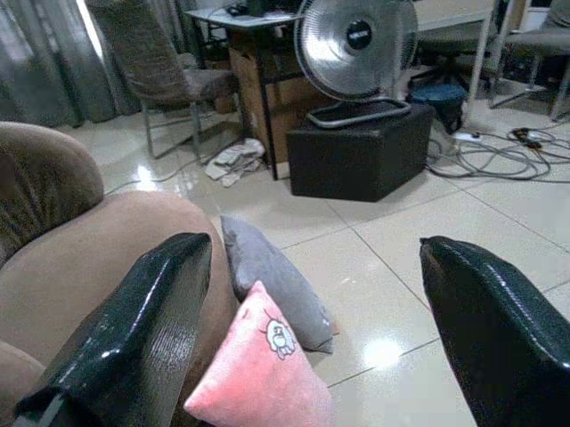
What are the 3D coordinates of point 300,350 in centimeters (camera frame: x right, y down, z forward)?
(2.3, 26.6, 71.1)

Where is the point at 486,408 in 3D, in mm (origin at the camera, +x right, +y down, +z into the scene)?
(42, 41, 77)

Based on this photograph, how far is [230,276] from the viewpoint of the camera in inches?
29.47

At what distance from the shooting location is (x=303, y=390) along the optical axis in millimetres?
671

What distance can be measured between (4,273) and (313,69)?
1085 mm

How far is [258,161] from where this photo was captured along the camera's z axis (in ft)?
5.729

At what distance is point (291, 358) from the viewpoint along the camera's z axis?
26.13 inches

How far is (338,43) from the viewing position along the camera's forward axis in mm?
1285

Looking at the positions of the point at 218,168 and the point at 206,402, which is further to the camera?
the point at 218,168

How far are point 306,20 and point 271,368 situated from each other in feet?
3.732

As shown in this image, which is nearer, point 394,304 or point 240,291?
point 240,291

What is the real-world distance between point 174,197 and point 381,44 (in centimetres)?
91.6

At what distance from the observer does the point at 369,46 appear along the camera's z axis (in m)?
1.290

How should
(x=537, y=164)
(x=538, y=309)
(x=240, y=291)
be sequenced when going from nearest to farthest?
(x=538, y=309), (x=240, y=291), (x=537, y=164)

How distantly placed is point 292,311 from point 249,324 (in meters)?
0.212

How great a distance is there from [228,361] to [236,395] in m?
0.050

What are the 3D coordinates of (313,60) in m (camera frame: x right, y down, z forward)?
(0.089, -0.552, 1.291)

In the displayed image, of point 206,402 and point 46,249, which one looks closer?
point 206,402

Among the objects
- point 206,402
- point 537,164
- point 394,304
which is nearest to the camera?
point 206,402

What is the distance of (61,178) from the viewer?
90.4cm

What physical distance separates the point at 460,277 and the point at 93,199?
1.062 meters

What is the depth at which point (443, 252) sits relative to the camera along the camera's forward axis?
91 mm

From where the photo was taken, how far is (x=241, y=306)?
0.677 meters
